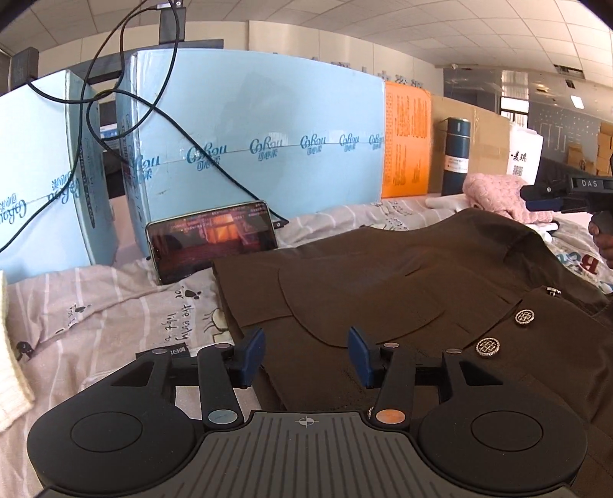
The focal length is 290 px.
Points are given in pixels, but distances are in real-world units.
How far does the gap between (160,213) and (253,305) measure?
0.553ft

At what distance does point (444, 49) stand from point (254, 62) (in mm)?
5520

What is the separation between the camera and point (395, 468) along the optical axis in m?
0.044

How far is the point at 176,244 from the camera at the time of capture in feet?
1.006

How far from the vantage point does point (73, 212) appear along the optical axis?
24.1 centimetres

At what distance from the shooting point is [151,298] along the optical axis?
0.853ft

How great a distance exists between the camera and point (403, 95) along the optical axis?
22.69 inches

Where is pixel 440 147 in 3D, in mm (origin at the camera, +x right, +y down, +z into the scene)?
(358, -317, 675)

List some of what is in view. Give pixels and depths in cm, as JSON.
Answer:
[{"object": "phone", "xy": [212, 239], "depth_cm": 33.3}, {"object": "dark brown jacket", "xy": [383, 276], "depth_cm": 28.9}, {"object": "printed bedsheet", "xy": [95, 306], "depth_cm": 23.3}]

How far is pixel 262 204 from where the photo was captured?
37.7 centimetres

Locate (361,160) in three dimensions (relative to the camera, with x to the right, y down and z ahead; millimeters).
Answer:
(100, -195, 513)

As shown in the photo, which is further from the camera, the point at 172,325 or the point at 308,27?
the point at 308,27

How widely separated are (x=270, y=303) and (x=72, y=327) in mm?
203

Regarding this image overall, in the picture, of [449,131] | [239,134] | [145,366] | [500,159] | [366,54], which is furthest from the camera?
[366,54]

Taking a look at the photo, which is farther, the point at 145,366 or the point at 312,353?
the point at 312,353

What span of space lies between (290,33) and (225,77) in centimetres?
453.2

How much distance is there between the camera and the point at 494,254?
341 millimetres

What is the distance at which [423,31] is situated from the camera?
307.4 cm
